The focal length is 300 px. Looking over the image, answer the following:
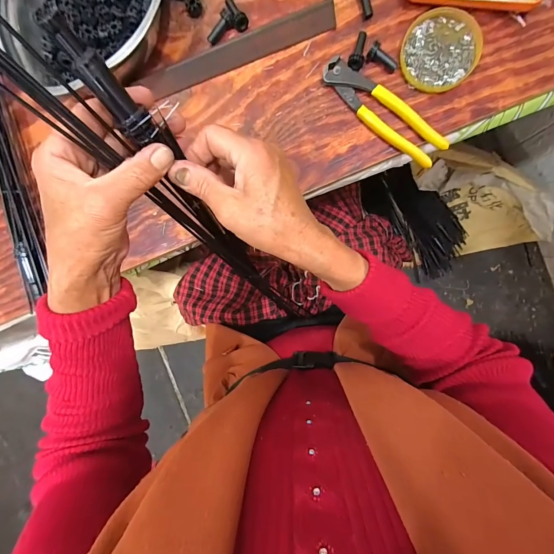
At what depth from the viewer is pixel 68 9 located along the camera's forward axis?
1.196 ft

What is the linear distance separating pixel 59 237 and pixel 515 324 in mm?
1302

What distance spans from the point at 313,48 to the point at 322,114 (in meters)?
0.08

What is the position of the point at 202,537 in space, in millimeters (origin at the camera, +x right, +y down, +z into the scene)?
(-36, 125, 140)

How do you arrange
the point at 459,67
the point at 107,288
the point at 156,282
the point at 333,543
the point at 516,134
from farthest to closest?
the point at 516,134 → the point at 156,282 → the point at 459,67 → the point at 107,288 → the point at 333,543

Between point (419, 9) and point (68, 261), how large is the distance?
44.9cm

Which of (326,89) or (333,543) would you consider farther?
(326,89)

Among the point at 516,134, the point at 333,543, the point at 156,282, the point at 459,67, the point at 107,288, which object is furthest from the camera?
the point at 516,134

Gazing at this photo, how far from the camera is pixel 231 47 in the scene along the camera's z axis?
1.219 feet

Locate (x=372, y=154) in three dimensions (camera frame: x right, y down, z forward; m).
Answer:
(0.116, -0.147, 0.362)

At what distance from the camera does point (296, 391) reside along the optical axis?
11.34 inches

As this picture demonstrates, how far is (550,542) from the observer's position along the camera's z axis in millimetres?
116

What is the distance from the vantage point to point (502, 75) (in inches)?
13.54

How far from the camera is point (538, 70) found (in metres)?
0.34

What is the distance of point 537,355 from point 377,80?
1128mm

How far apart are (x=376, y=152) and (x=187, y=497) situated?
1.238 ft

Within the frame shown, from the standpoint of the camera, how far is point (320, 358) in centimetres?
38.0

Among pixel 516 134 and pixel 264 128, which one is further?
pixel 516 134

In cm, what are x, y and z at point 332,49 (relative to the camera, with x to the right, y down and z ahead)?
(6.7, -27.2, 36.3)

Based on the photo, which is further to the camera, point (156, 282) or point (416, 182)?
point (416, 182)

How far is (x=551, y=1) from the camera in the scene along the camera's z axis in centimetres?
33.5

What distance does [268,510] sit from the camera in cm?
16.4

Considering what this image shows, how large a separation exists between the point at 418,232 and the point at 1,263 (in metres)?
1.09
